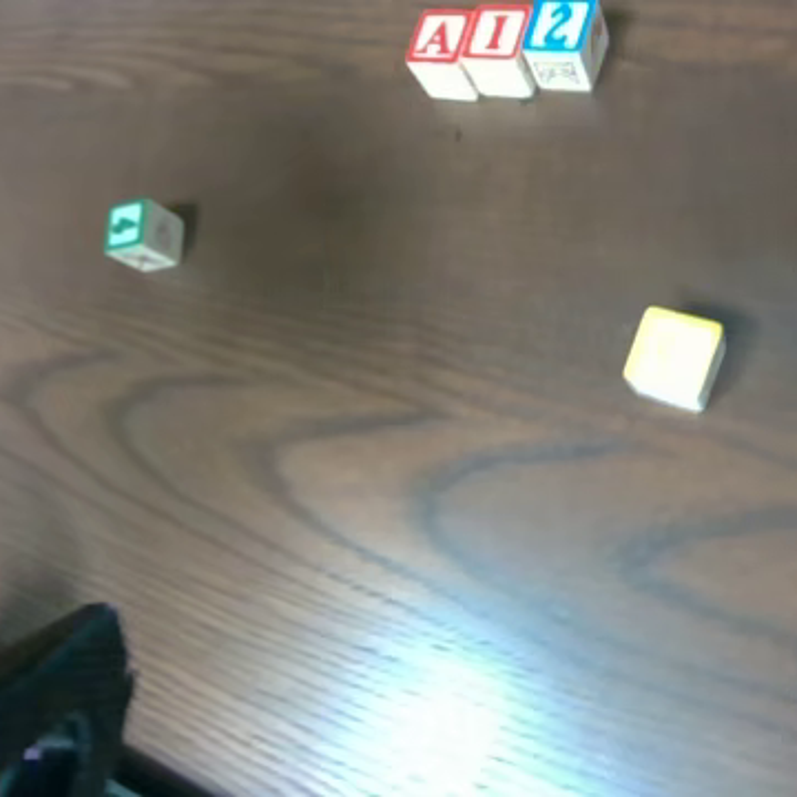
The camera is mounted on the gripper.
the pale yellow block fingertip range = 200 mm.
